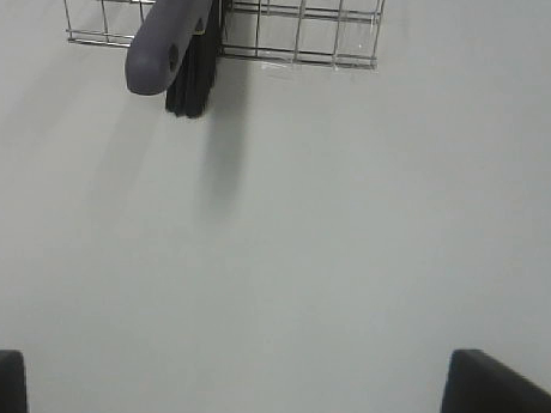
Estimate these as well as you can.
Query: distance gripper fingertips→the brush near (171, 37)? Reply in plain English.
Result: It's 30.2 centimetres.
